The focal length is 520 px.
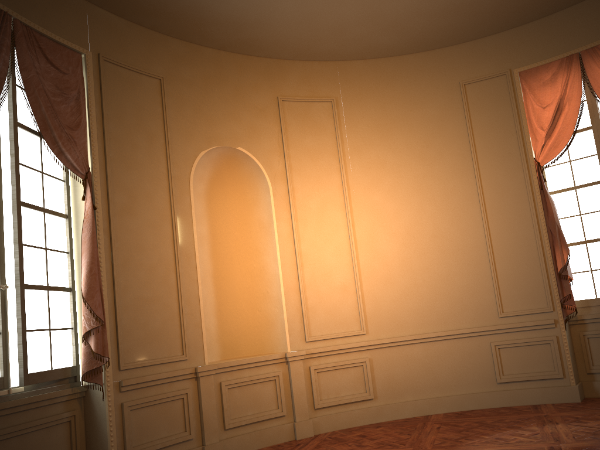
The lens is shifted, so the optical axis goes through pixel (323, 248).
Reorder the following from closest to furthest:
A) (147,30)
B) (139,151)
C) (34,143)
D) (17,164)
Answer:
(17,164) → (34,143) → (139,151) → (147,30)

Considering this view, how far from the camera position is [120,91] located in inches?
190

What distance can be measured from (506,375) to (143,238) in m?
4.08

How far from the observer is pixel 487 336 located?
19.2 feet

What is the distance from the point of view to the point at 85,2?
467 cm

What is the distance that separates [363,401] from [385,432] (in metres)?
0.57

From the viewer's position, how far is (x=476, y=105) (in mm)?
6147

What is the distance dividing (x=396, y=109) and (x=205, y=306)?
324cm

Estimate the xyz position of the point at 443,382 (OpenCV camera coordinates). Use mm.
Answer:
(1341, 1499, 5843)

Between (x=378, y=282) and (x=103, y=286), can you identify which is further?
(x=378, y=282)

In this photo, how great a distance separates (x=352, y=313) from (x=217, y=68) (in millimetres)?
3088

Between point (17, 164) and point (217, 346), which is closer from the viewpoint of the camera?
point (17, 164)

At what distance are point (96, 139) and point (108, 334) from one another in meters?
1.68

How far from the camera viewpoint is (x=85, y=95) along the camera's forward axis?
4.56 m

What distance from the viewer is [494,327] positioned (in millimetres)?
5799

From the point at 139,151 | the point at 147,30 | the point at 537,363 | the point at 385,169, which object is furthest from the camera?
the point at 385,169

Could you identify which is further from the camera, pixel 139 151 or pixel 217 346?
pixel 217 346

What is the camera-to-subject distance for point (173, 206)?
198 inches

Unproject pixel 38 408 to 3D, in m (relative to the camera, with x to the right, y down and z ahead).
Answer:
(-2.12, 1.18, 3.85)

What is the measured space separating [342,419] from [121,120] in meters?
3.73

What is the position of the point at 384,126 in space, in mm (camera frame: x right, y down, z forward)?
(731, -1472, 6261)

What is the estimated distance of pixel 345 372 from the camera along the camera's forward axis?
573cm

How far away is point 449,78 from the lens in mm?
6264
